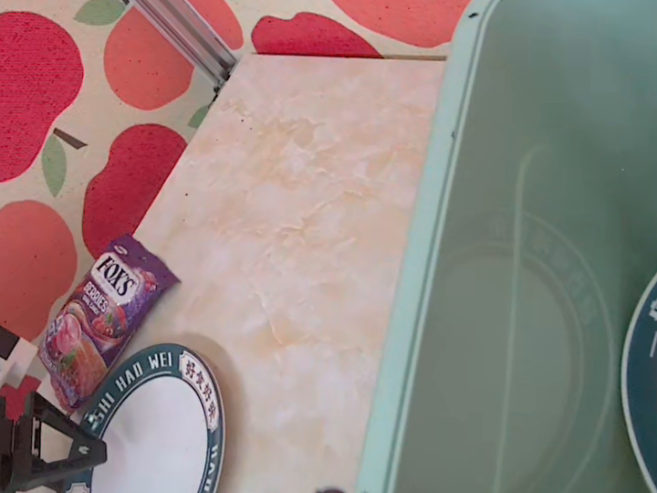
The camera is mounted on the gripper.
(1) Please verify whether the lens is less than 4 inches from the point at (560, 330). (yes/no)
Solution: No.
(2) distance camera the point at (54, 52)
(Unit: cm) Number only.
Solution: 62.9
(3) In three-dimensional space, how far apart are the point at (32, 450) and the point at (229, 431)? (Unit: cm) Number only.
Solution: 15.0
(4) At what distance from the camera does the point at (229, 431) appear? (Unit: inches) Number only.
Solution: 19.0
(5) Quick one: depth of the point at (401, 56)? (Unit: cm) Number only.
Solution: 59.4
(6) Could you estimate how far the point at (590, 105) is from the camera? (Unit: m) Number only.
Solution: 0.288
